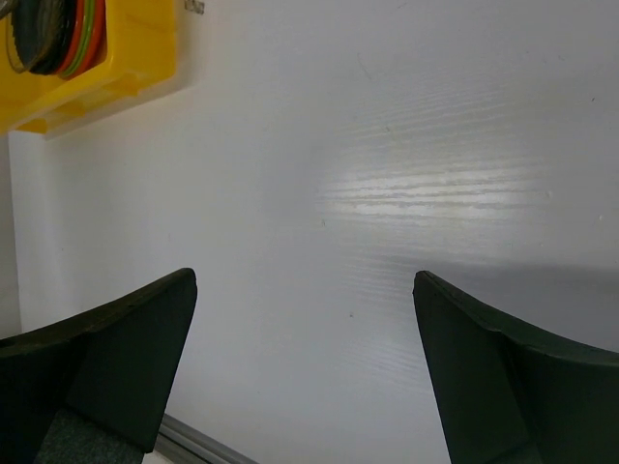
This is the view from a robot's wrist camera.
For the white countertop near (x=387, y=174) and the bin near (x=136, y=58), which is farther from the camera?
The bin.
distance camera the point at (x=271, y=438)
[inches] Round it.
Roughly 12 inches.
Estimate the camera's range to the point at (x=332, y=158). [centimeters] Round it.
Roughly 24 centimeters.
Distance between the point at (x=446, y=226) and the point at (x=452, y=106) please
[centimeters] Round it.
Roughly 6 centimeters.
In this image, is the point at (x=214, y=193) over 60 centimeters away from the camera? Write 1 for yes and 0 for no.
0
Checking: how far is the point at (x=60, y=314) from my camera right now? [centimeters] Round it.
Roughly 55 centimeters.
